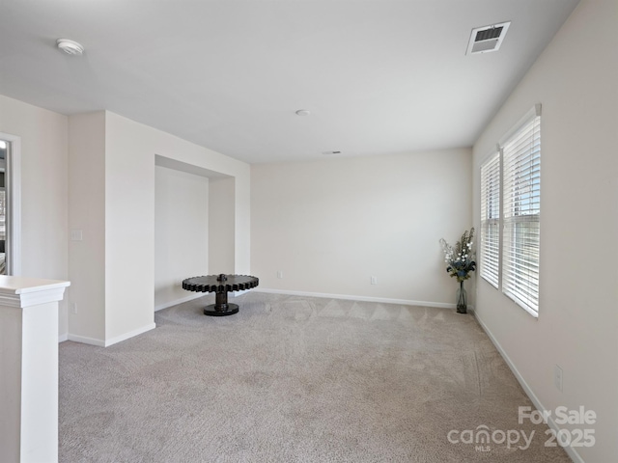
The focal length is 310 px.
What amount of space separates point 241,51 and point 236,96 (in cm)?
78

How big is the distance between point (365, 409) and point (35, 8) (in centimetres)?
315

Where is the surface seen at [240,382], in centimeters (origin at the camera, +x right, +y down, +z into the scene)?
(-56, 124, 252)

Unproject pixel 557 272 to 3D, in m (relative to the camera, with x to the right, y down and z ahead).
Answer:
(1.52, 0.25, 1.88)

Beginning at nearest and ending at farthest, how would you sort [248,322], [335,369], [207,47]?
[207,47] < [335,369] < [248,322]

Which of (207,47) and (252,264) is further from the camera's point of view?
(252,264)

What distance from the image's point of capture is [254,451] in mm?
1737

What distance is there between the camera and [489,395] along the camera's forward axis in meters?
2.31

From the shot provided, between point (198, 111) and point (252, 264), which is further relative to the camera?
point (252, 264)

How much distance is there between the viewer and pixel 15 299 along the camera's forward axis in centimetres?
132

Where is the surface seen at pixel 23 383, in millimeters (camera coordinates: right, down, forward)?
(-1251, 667, 1347)

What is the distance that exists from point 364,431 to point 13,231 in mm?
3626

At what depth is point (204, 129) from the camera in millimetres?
3818

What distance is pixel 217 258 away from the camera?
567cm

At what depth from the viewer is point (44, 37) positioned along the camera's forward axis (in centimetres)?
194

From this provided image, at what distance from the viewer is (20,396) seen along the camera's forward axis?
1.35 metres

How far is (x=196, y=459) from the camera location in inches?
65.9

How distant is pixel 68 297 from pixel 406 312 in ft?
14.3

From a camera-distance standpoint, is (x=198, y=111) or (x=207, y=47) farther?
(x=198, y=111)

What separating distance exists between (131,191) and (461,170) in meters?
4.56

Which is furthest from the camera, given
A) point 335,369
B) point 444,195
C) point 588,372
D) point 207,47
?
point 444,195

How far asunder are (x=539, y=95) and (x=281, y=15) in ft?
6.10

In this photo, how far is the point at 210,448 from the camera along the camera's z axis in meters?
1.77
